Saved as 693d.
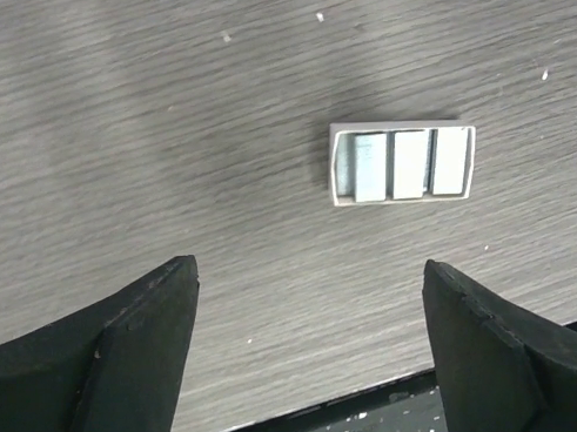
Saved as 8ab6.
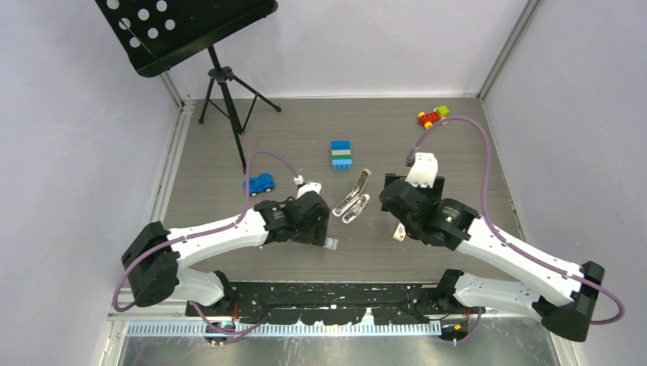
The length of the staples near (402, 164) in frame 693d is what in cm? Approx. 5.7cm.
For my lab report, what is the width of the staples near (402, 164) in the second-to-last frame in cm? Approx. 3.2cm.
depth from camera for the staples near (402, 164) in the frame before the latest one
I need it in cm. Approx. 19.5cm.
